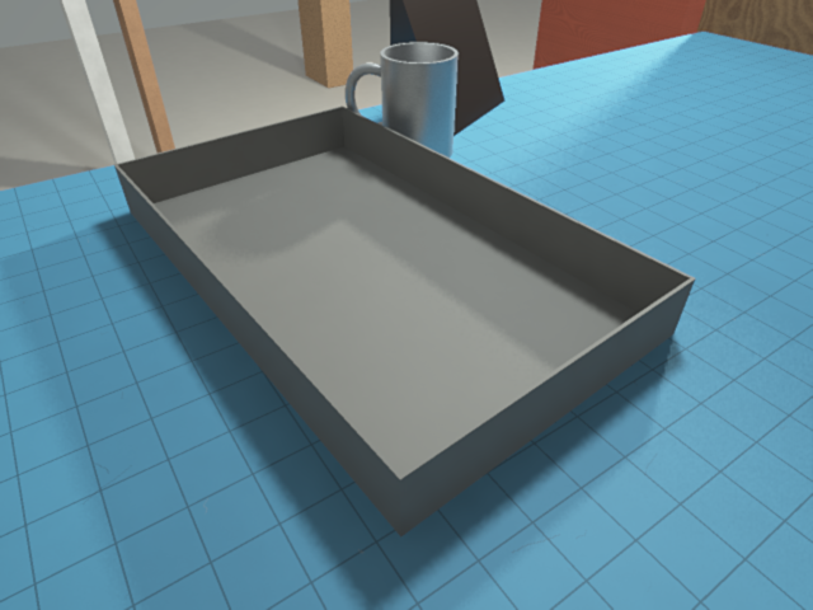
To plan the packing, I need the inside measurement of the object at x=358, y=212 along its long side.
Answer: 36.5 cm
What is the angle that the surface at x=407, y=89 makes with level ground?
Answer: 90°
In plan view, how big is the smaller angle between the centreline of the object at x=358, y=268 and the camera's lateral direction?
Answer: 52°
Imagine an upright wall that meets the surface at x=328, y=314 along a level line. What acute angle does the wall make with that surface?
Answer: 90°
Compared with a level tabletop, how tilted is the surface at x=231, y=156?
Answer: 90°
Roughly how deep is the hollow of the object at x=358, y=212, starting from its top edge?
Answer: 4.0 cm
